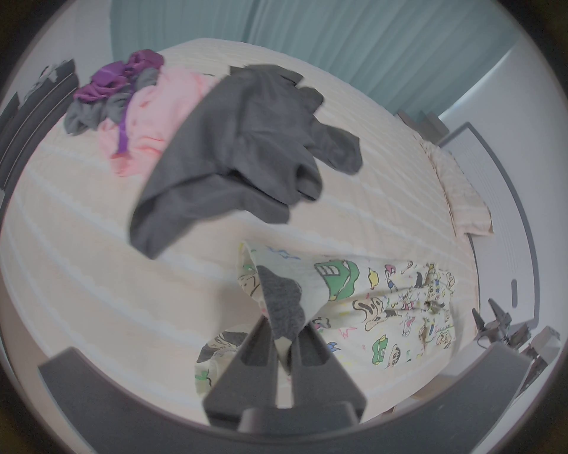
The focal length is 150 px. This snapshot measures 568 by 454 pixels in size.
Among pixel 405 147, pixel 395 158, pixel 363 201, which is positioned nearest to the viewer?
pixel 363 201

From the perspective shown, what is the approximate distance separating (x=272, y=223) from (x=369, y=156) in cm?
34.5

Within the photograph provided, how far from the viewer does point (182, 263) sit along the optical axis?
0.477 ft

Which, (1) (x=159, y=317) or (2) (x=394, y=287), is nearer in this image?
(1) (x=159, y=317)

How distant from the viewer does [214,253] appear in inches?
6.36

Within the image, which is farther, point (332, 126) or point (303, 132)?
point (332, 126)

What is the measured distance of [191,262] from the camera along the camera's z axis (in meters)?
0.15

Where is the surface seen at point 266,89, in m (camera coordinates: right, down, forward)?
(-0.027, -0.212, 0.186)

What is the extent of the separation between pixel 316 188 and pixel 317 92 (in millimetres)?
214

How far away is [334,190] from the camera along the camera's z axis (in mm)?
256

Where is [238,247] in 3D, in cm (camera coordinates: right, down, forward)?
(-5.2, 2.3, 17.3)

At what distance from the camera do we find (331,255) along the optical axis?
8.23 inches

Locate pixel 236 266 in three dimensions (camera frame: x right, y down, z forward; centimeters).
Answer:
(-5.2, 4.4, 16.4)

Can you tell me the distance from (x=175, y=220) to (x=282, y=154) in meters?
0.13

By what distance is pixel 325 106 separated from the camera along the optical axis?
38.7 centimetres

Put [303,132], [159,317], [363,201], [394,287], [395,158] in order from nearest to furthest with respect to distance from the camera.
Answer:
[159,317] < [303,132] < [394,287] < [363,201] < [395,158]

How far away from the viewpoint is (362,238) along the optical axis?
0.788ft

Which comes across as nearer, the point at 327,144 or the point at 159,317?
the point at 159,317

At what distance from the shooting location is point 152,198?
4.69 inches

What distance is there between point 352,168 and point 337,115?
0.25 meters

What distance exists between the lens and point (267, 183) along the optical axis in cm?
17.0

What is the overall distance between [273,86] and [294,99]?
0.134 ft

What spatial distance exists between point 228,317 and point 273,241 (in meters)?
0.10
